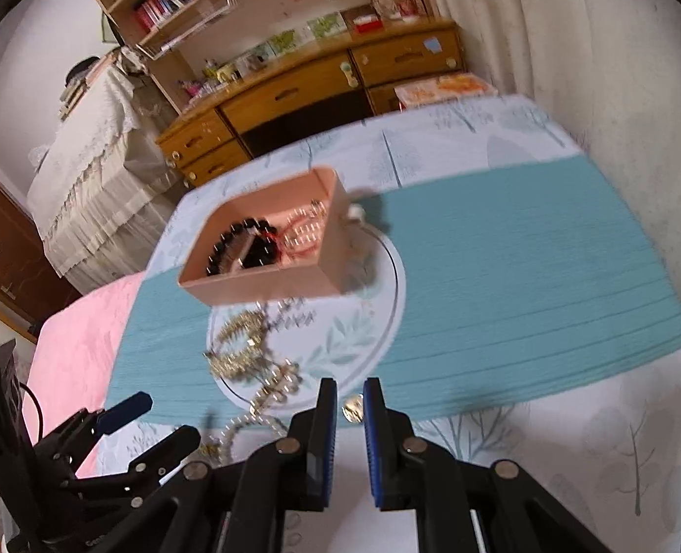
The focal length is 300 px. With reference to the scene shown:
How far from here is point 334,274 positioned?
24.3 cm

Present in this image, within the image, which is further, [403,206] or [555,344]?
[403,206]

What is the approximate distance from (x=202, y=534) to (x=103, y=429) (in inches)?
7.94

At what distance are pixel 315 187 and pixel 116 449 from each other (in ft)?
1.345

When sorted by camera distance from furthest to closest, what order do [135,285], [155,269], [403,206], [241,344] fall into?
1. [135,285]
2. [155,269]
3. [403,206]
4. [241,344]

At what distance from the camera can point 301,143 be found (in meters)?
0.468

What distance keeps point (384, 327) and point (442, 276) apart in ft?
0.202

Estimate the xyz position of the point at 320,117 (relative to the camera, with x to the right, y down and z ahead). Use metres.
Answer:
(-0.079, -0.616, 1.040)

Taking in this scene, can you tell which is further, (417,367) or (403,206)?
(403,206)

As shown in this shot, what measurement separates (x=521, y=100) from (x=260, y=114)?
34.59 inches

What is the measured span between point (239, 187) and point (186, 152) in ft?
2.770

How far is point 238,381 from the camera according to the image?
0.243 meters

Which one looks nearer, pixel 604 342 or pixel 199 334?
pixel 604 342

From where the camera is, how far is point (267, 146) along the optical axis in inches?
45.18

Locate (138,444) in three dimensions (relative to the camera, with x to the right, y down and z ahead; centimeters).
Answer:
(-23.4, 18.3, 24.5)

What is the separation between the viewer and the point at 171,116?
1138 millimetres

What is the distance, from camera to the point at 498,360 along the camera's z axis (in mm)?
173

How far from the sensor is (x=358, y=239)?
28.5cm

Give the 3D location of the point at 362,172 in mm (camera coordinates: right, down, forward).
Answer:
(26, -127, 350)

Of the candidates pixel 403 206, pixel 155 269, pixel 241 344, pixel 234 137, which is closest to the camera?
pixel 241 344

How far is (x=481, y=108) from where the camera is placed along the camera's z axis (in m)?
0.359

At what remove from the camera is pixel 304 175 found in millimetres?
310

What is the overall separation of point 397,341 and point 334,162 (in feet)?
0.900
